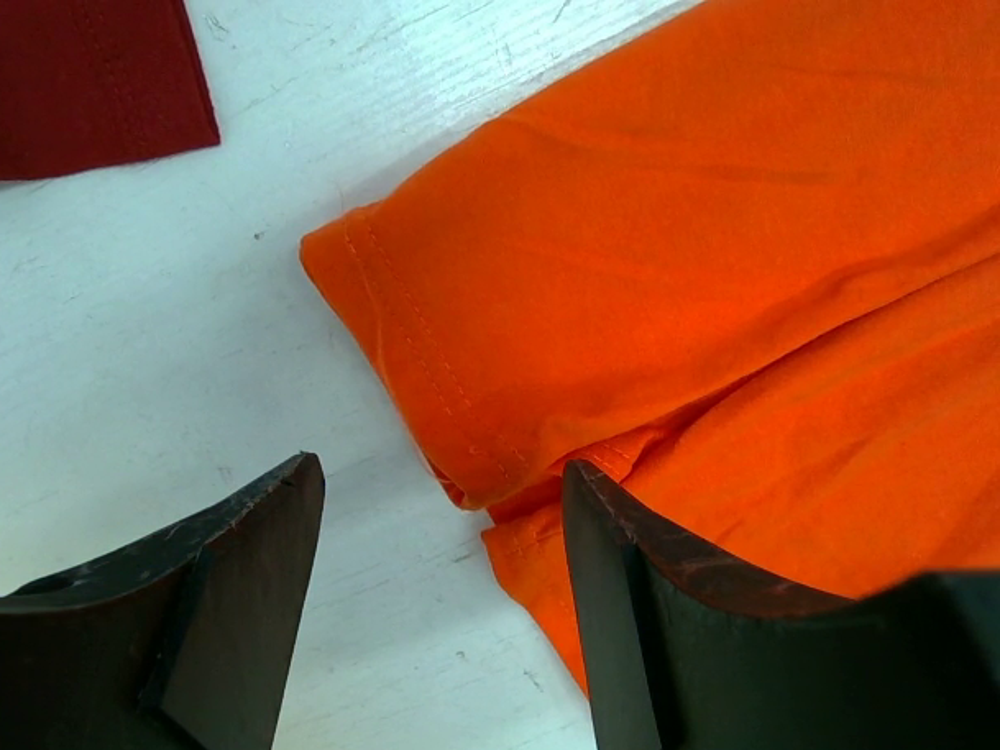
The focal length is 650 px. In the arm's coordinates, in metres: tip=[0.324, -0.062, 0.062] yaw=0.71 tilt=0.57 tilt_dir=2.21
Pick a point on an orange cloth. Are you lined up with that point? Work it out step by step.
Orange cloth: pixel (706, 271)
Spot straight below the gripper: (439, 413)
Error right in the picture ≈ 0.076 m
Error up in the picture ≈ 0.040 m
Picture right, in the arm's axes = (cos(yaw), sin(yaw)) = (cos(0.71), sin(0.71)) = (0.758, 0.652)
Picture up, in the arm's axes = (-sin(yaw), cos(yaw)) = (-0.652, 0.758)
Move = error right × picture right + error up × picture up = 0.076 × (0.758, 0.652) + 0.040 × (-0.652, 0.758) = (0.032, 0.080) m
Target = tip + move = (0.324, -0.062) + (0.032, 0.080) = (0.356, 0.018) m
Distance to move = √(0.032² + 0.080²) = 0.086 m
Lined up (within 0.02 m)? 0.086 ≥ 0.02, so no
